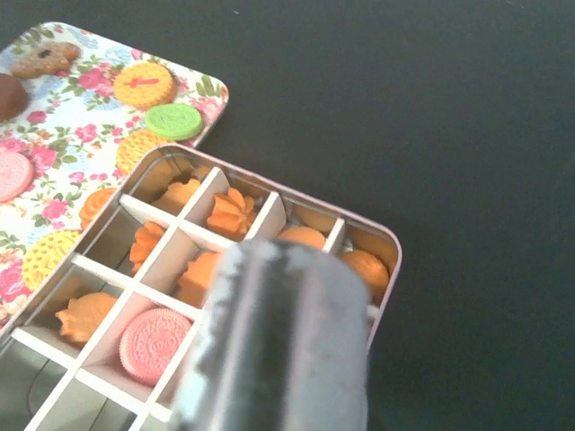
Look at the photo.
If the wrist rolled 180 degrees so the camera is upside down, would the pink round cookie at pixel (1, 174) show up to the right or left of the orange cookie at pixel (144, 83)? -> Right
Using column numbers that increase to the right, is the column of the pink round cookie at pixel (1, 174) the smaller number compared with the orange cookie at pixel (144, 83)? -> Yes
